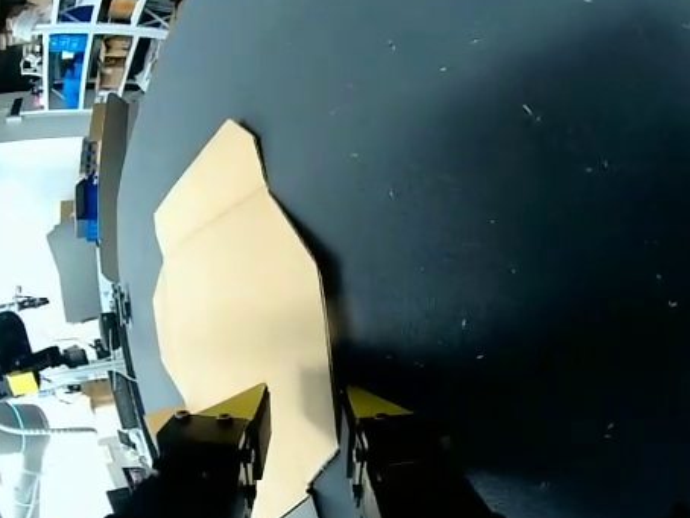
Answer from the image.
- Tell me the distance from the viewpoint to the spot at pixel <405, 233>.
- 8.3 cm.
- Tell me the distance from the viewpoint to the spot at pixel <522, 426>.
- 5.9 cm.
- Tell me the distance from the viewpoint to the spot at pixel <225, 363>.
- 17.0 cm.
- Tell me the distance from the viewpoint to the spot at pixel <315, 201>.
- 10.8 cm.
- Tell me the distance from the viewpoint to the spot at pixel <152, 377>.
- 40.7 cm.
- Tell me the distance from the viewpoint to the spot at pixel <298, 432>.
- 12.1 cm.
